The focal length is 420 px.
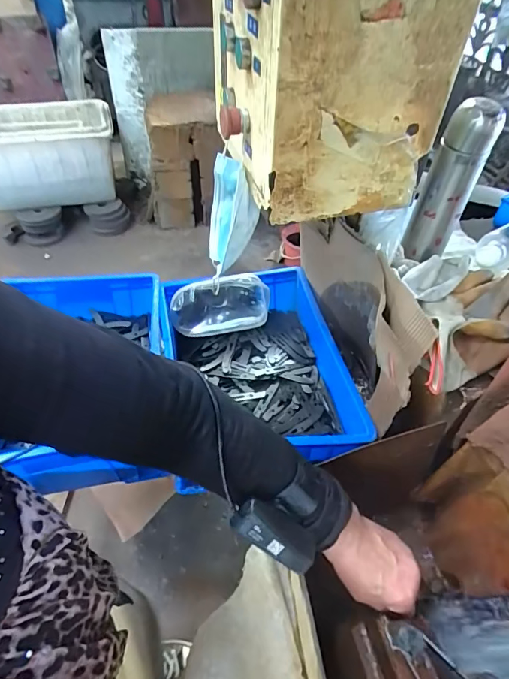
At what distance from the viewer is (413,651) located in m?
0.384

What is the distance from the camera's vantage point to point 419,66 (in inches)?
17.11

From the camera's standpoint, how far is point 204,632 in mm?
594

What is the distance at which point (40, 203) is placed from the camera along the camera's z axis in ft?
6.806

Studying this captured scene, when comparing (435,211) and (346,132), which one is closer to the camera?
(346,132)

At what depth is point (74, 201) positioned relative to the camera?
2.087 meters

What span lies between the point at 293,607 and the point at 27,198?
7.115 ft

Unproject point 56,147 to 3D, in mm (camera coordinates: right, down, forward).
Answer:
(-902, -875, 1926)

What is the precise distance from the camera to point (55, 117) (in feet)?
7.005

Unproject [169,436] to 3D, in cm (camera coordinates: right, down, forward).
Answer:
(-6.6, 7.5, 32.8)

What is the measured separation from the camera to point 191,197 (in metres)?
2.072

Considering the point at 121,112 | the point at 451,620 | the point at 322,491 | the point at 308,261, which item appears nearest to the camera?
the point at 322,491

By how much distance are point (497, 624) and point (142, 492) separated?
2.931 feet

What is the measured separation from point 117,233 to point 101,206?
6.02 inches

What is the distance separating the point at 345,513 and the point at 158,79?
2360mm

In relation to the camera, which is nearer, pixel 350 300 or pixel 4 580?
pixel 4 580

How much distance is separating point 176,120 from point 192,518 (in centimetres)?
167.0

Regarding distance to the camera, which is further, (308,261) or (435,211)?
(308,261)

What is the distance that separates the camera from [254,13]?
1.393ft

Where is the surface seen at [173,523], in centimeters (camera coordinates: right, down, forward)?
(-24.3, 54.8, 126.0)

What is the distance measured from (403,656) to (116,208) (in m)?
2.190

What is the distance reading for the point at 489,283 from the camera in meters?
0.573

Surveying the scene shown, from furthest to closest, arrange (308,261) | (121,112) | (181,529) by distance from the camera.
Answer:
(121,112)
(181,529)
(308,261)
